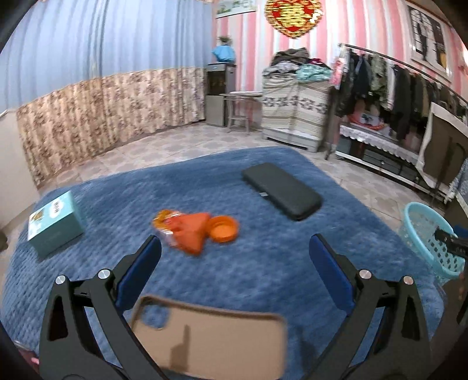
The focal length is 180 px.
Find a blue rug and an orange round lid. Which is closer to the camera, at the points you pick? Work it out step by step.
Blue rug: pixel (265, 271), depth ≈ 19.5 cm
Orange round lid: pixel (223, 227), depth ≈ 24.9 cm
Depths: 19.5 < 24.9
Closer: blue rug
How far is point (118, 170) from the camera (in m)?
1.471
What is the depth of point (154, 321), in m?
0.132
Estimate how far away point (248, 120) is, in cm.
250.6
